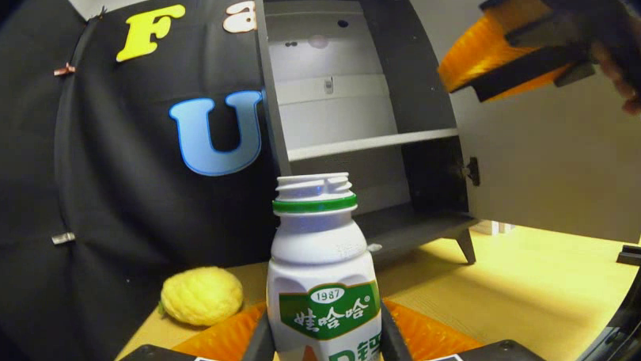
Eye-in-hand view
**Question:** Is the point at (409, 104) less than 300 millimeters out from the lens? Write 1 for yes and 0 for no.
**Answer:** 0

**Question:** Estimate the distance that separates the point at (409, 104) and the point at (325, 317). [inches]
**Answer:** 26.2 inches

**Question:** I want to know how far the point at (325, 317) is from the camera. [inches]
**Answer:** 3.7 inches

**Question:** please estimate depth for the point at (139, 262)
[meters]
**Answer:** 0.708 meters

